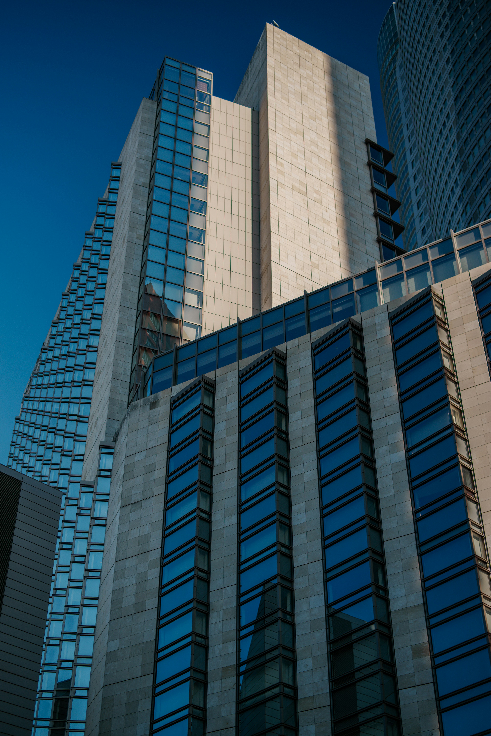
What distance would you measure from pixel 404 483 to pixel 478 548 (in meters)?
6.08

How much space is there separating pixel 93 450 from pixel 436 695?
43206 millimetres

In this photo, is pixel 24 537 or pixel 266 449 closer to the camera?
pixel 266 449

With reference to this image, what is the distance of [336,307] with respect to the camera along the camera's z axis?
58438 millimetres

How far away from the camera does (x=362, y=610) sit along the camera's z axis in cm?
4269

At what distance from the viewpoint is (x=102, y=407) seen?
7588cm

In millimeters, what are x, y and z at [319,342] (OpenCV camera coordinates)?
(4967, -1678, 56125)

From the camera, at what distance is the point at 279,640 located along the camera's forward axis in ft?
145

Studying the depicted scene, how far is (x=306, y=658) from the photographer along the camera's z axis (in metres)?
43.7

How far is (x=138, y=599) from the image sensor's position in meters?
52.5

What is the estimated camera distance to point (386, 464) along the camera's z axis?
156 feet

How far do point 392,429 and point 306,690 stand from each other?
15.1 m

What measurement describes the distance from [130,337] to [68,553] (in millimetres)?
20037

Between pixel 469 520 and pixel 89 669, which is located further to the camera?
pixel 89 669

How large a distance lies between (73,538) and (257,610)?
102 feet

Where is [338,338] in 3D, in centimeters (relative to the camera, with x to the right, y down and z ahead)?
(609, -194, 5481)

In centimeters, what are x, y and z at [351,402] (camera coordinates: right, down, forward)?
(641, 207, 5066)

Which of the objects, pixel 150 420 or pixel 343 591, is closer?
pixel 343 591

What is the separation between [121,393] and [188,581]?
87.8 ft

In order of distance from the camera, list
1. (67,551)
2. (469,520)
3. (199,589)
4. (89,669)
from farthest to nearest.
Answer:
(67,551), (89,669), (199,589), (469,520)

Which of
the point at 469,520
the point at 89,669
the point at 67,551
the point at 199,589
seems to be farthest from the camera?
the point at 67,551

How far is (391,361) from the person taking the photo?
51531 mm

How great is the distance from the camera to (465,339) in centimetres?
4922
